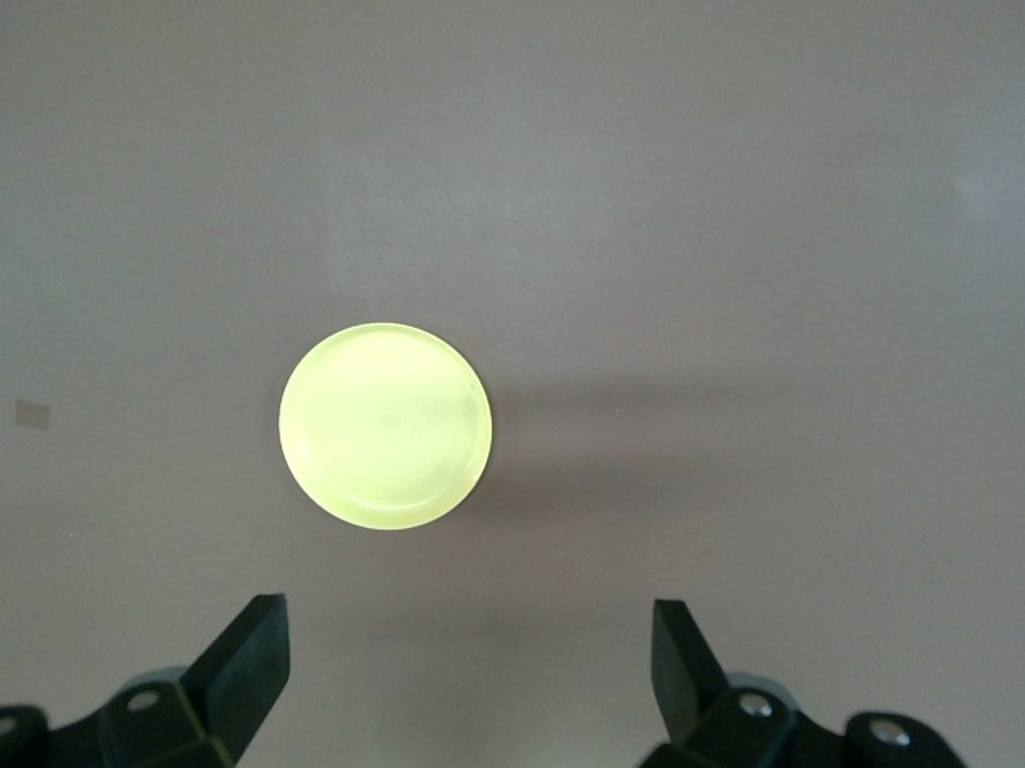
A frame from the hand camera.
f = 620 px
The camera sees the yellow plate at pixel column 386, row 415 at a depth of 55 centimeters.
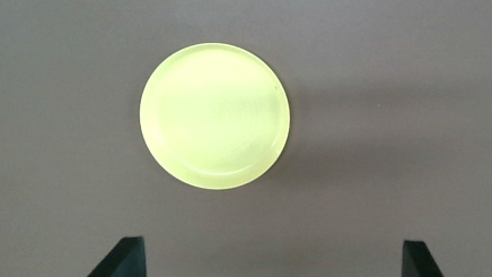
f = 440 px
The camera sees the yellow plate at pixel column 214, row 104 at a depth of 55 centimeters.
